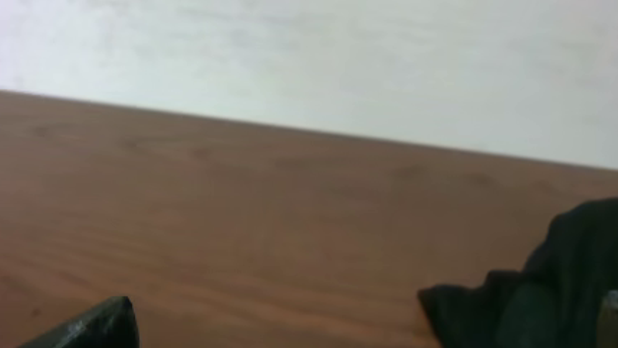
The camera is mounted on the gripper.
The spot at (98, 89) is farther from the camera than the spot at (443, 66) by 0.116 metres.
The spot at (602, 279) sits 0.317 metres from the camera.
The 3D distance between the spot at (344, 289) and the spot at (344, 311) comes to 0.023 metres.
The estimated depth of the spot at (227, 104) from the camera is 0.626 metres.
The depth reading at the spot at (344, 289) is 0.371 metres.
